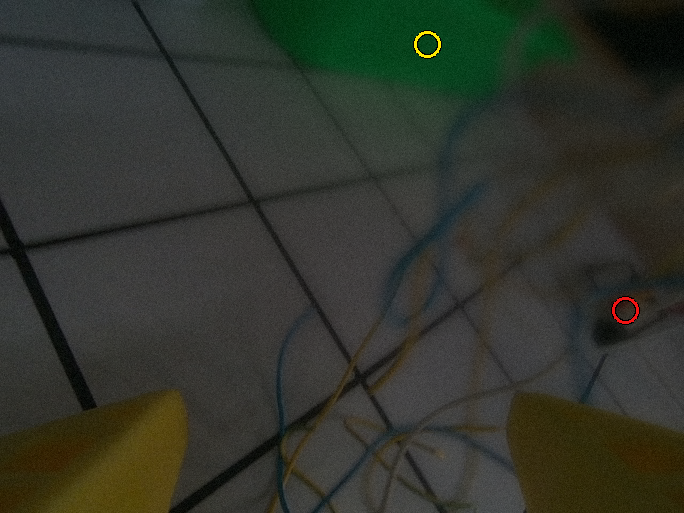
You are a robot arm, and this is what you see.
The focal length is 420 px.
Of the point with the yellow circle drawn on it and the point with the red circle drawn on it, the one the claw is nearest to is the point with the yellow circle drawn on it.
